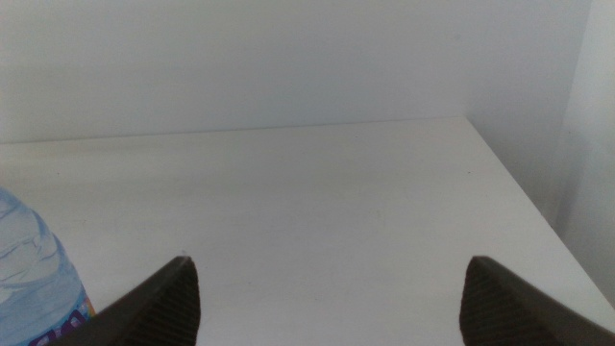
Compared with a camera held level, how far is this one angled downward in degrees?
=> 29 degrees
